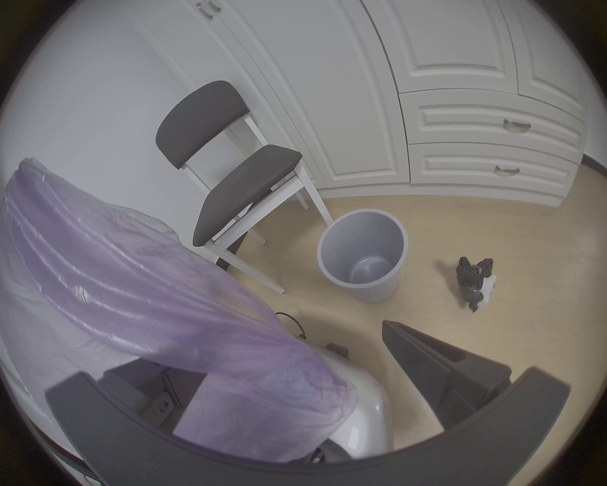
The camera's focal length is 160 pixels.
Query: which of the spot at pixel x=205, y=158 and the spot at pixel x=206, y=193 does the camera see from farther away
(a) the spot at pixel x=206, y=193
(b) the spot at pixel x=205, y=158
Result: b
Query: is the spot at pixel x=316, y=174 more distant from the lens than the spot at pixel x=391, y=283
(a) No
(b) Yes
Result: b
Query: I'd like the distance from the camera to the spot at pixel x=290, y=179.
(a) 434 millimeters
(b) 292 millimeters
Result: a
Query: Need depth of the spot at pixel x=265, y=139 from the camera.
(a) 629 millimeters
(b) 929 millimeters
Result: a
